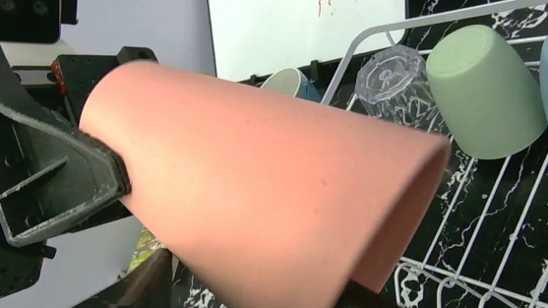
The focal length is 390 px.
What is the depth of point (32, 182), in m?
0.172
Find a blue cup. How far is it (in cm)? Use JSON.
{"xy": [287, 82], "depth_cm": 51.6}
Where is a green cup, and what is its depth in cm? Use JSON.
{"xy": [486, 92], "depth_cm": 30.1}
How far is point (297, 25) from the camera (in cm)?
61.0
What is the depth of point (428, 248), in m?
0.387
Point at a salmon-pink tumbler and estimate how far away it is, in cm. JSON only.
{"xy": [285, 198], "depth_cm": 9.8}
